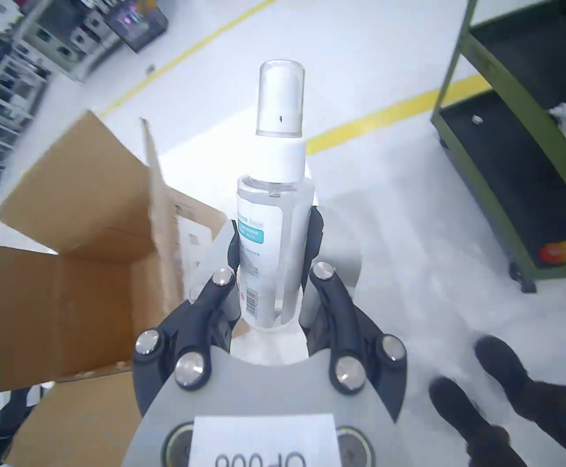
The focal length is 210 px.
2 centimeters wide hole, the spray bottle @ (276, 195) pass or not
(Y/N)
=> N
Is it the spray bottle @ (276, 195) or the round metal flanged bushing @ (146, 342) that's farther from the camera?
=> the spray bottle
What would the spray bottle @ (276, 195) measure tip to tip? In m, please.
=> approx. 0.13 meters
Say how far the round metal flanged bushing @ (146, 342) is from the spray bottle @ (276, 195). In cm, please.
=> approx. 7 centimeters
